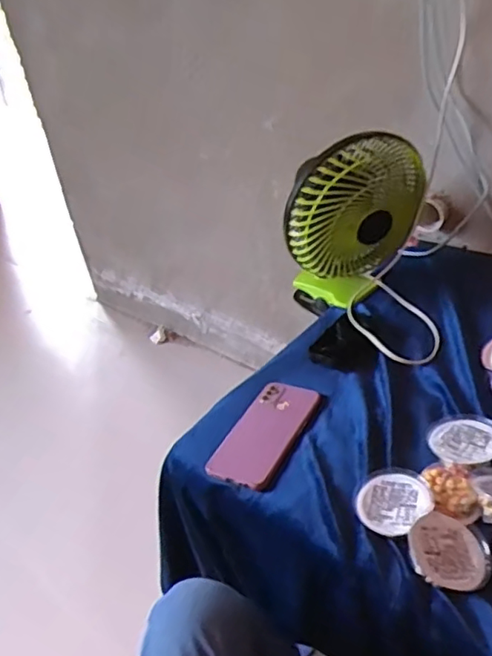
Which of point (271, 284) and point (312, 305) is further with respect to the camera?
point (271, 284)

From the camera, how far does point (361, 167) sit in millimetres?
764

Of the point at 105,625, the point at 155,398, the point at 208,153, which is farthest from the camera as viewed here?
the point at 155,398

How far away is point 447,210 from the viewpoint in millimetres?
980

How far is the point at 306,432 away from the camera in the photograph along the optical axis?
0.695 m

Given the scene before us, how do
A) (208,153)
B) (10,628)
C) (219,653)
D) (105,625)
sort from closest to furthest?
(219,653), (10,628), (105,625), (208,153)

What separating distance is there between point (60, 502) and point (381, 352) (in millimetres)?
546

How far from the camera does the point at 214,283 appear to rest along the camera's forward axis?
61.90 inches

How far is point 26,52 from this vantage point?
154.3 cm

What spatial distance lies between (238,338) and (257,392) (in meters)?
0.812

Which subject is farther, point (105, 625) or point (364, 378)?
point (105, 625)

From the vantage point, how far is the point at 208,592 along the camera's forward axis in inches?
20.95

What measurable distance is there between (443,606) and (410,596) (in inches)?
1.33

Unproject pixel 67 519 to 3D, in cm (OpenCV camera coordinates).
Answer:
(-28.6, 30.5, 94.3)

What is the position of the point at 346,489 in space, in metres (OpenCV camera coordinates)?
(0.104, 0.167, 0.616)

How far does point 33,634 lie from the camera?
94.6 cm

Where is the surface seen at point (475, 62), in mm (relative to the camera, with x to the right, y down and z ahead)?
(318, -367, 836)

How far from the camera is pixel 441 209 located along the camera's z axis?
0.980 m

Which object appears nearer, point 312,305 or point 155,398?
point 312,305

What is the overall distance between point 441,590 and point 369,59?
854mm

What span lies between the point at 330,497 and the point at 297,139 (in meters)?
0.758

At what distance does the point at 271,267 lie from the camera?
1.328 meters

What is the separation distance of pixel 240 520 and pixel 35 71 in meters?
1.394
